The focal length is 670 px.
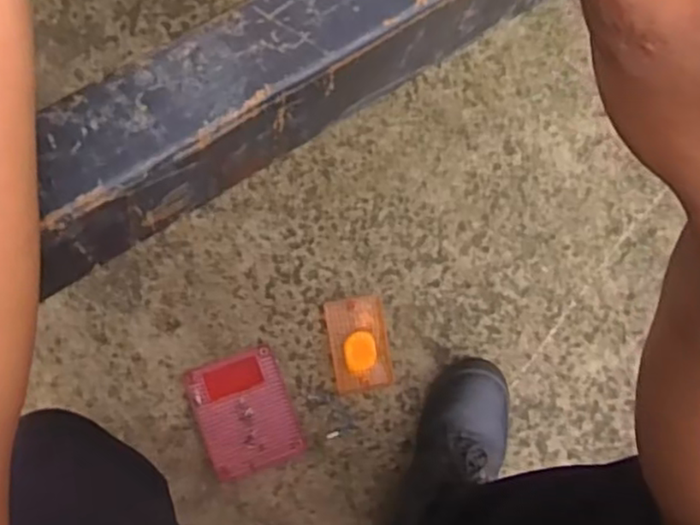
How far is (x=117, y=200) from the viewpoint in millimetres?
380

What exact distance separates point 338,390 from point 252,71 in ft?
1.816

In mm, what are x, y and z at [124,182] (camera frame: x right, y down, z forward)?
(-124, -44, 367)

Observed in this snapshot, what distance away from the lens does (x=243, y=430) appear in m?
0.834

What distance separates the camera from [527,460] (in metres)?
0.881

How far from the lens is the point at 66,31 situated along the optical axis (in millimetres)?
887

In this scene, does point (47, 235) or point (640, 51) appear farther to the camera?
point (47, 235)

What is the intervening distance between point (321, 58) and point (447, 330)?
0.569 metres

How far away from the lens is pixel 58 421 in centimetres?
57.4

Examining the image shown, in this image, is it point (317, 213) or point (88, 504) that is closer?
point (88, 504)

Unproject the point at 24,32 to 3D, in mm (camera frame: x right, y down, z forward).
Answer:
(-133, -94, 276)

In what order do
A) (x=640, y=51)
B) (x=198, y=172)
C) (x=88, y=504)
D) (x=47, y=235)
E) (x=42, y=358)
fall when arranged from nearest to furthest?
(x=640, y=51), (x=47, y=235), (x=198, y=172), (x=88, y=504), (x=42, y=358)

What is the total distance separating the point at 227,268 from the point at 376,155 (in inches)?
10.10

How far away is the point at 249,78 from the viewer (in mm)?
384

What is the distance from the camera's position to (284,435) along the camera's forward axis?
845 millimetres

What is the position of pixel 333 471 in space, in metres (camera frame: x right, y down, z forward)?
(-0.021, 0.270, 0.846)

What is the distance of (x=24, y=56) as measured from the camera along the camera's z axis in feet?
0.913

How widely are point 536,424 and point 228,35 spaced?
0.691 m

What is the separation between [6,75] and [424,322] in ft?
2.254

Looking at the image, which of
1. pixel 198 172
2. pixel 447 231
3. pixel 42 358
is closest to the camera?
pixel 198 172

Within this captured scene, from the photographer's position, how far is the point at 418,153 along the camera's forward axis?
940 mm

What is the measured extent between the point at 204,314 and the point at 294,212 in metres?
0.181

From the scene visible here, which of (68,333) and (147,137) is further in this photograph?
(68,333)
